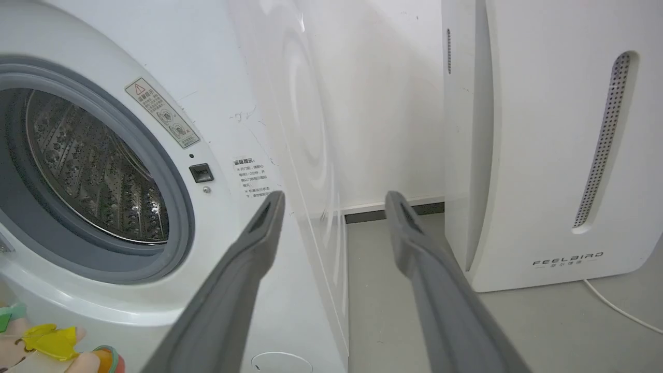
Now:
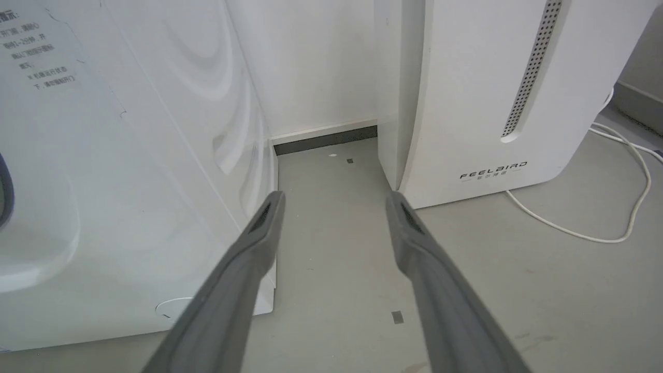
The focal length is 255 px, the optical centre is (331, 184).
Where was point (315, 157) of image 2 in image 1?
[381, 227]
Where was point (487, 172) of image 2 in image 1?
[561, 260]
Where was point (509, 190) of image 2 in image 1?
[588, 280]
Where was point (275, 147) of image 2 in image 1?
[346, 216]
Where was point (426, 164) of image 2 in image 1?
[497, 249]
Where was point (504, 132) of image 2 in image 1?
[575, 224]
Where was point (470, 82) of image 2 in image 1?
[538, 183]
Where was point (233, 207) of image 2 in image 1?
[328, 275]
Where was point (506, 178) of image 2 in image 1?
[582, 267]
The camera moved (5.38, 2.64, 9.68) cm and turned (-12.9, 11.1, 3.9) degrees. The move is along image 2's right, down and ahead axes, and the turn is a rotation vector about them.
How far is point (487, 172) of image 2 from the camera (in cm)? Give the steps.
Match in image 1: (561, 260)
Lens distortion: too large to triangulate
Estimated depth ≈ 52.2 cm
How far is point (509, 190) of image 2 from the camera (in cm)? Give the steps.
Match in image 1: (588, 280)
Lens distortion: too large to triangulate
Estimated depth ≈ 59.8 cm
